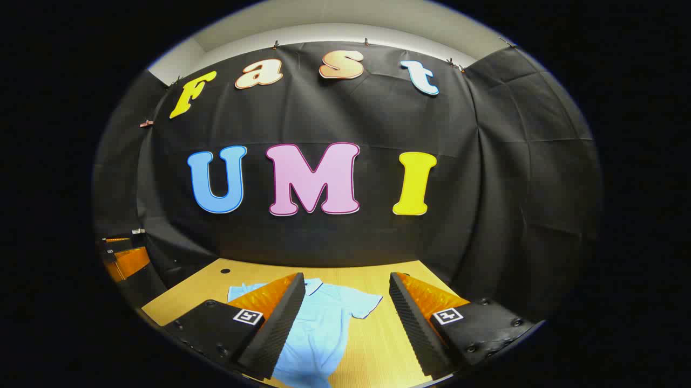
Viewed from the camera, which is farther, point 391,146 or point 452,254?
point 452,254

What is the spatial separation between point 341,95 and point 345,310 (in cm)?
85.1

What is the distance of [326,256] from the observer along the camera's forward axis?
2.382 ft

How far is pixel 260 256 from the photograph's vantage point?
2.320 ft

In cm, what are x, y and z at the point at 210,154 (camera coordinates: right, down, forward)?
(-57.5, -20.9, 54.2)

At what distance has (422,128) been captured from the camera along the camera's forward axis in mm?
599

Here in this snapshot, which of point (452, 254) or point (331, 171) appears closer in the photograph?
point (331, 171)

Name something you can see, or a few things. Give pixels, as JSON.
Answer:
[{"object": "table", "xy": [378, 334]}]

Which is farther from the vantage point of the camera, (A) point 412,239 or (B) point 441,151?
(A) point 412,239

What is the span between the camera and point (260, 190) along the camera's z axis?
2.014ft

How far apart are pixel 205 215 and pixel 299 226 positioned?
47.2 centimetres

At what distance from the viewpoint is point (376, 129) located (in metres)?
0.59

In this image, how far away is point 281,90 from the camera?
525 mm

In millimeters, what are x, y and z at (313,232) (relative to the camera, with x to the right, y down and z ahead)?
(-134, 158, 682)

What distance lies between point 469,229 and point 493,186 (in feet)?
0.89

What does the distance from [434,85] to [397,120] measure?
30.2 centimetres

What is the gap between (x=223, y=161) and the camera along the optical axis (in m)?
0.56

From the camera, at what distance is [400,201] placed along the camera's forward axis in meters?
0.67
